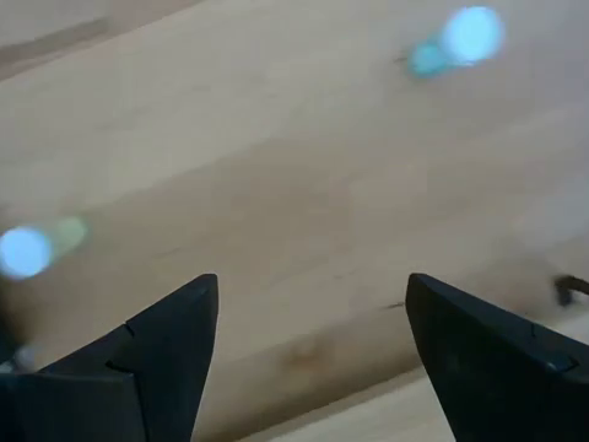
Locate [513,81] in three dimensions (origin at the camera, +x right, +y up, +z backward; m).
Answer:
(0.149, 0.095, -0.278)

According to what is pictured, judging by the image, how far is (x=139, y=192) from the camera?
0.879 ft

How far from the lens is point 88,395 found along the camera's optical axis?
0.043 meters

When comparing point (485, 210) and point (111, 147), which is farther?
point (485, 210)

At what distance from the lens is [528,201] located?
296mm

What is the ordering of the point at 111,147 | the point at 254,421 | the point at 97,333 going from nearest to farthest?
the point at 111,147
the point at 97,333
the point at 254,421

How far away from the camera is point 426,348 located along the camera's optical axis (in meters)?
0.092

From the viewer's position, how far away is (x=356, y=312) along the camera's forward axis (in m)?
0.299

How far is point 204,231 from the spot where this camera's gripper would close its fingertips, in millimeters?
181

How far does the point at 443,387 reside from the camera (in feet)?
0.278

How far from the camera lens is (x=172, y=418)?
70 millimetres

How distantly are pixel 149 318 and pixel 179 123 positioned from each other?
212mm

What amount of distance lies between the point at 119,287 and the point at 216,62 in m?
0.171

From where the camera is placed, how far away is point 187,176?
26.9cm

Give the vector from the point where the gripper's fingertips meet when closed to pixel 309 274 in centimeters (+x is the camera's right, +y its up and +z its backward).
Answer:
(0.6, -1.9, -18.0)

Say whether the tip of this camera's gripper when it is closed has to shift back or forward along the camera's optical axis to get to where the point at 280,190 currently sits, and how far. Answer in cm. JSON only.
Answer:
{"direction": "forward", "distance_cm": 16.7}

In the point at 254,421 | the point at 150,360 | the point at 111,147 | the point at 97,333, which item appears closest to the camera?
the point at 150,360

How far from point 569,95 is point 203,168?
0.259 m

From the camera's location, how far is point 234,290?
0.287 m

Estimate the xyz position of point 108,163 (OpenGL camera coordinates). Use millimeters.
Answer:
(-126, 39, -262)

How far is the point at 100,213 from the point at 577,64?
344 mm

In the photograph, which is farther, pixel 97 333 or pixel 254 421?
pixel 254 421

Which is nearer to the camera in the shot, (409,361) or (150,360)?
(150,360)

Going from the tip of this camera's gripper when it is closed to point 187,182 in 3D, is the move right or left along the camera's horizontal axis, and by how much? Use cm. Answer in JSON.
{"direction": "left", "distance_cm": 7.8}

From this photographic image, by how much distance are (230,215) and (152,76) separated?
0.104 meters

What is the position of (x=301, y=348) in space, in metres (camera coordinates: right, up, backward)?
(0.005, -0.096, -0.300)

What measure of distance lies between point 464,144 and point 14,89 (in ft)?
1.000
